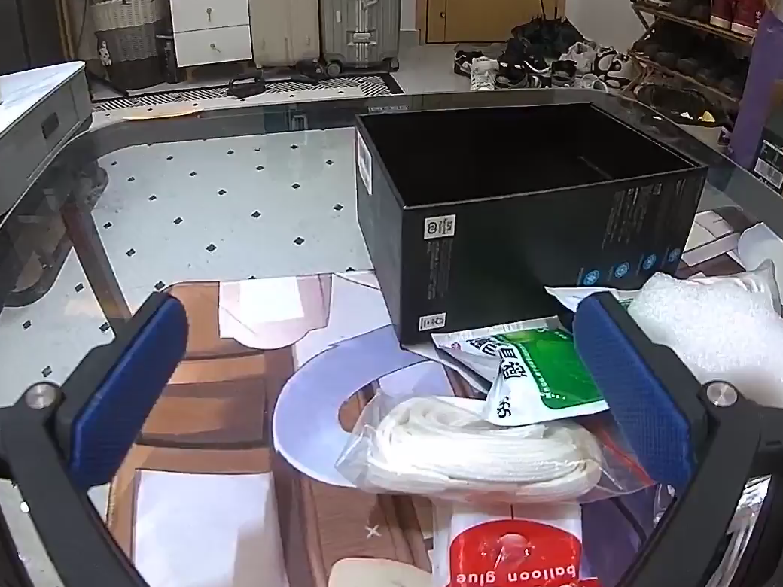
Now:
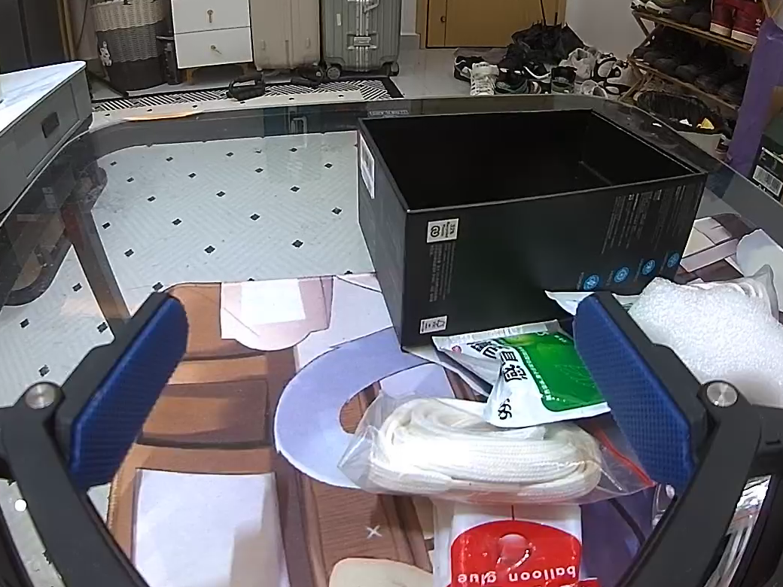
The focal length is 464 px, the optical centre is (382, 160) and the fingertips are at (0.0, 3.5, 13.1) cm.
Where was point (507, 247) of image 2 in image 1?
[505, 243]
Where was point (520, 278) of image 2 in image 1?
[519, 274]
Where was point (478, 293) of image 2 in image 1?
[477, 289]
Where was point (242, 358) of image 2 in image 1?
[241, 357]
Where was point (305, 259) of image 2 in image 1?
[306, 256]
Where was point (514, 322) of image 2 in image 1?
[513, 318]
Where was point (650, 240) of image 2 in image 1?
[650, 235]
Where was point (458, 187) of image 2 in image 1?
[456, 182]
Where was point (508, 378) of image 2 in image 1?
[507, 375]
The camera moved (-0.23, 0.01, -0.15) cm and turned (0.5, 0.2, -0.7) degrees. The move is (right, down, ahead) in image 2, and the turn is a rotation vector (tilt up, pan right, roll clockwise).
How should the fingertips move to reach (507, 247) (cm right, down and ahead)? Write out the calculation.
Match in image 1: (505, 243)
Lens distortion: small
Without the rotation = (505, 243) rotated by (-0.5, -0.2, 0.7) degrees = (502, 249)
Disparity in x = 502 - 507 = -5 px, too small to triangulate
Estimated depth: about 19.1 cm
Right of the camera: about 5.3 cm
Down from the camera: about 3.7 cm
Offset = (right, down, depth) - fingertips = (5.3, 3.7, 19.1) - (0.0, 3.5, 13.1) = (5.3, 0.2, 6.0) cm
Would closing now pinch that exact spot? no
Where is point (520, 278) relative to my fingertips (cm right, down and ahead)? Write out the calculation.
Match in image 1: (519, 274)
Lens distortion: small
Without the rotation = (519, 274) rotated by (-0.5, -0.2, 0.7) degrees = (516, 280)
Disparity in x = 516 - 520 = -4 px, too small to triangulate
Estimated depth: about 20.0 cm
Right of the camera: about 6.3 cm
Down from the camera: about 5.4 cm
Offset = (right, down, depth) - fingertips = (6.3, 5.4, 20.0) - (0.0, 3.5, 13.1) = (6.3, 1.9, 6.9) cm
Would closing now pinch that exact spot? no
